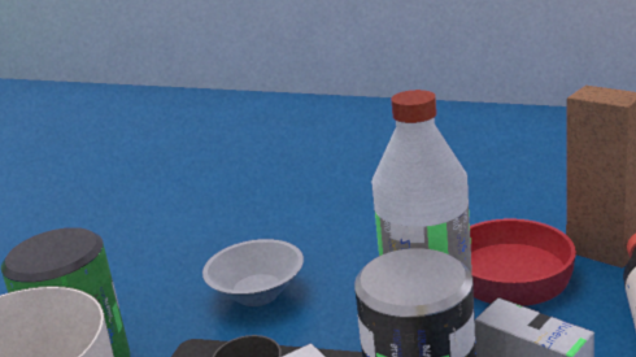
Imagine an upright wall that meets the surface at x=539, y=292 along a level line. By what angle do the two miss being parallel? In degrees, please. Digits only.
12

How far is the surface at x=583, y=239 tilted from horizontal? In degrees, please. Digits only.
90

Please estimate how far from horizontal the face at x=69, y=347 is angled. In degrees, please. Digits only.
88

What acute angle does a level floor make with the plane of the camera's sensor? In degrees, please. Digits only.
65

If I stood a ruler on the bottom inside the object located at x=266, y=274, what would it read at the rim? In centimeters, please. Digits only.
2.3

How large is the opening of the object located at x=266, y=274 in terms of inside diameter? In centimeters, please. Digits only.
8.0

